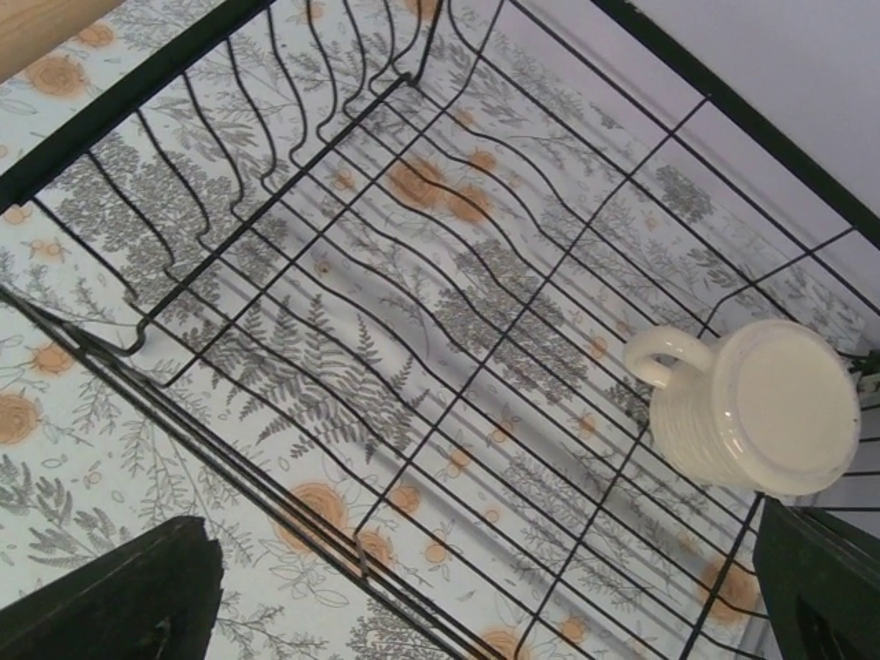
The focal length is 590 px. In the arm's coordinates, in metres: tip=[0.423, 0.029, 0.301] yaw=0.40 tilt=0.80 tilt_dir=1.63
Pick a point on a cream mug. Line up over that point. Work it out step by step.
Cream mug: at (755, 404)
Spot straight below the gripper: (355, 525)
Offset right in the picture ≈ 0.208 m
Offset up in the picture ≈ 0.064 m
Picture right, in the arm's axes = (cos(yaw), sin(yaw)) = (cos(0.40), sin(0.40)) = (0.921, 0.389)
Picture up, in the arm's axes = (-sin(yaw), cos(yaw)) = (-0.389, 0.921)
Move = offset right × picture right + offset up × picture up = 0.208 × (0.921, 0.389) + 0.064 × (-0.389, 0.921) = (0.167, 0.140) m
New position = tip + move = (0.423, 0.029) + (0.167, 0.140) = (0.590, 0.169) m
Length of the move = √(0.167² + 0.140²) = 0.218 m
Lined up before moving (within 0.02 m)? 0.218 ≥ 0.02, so no
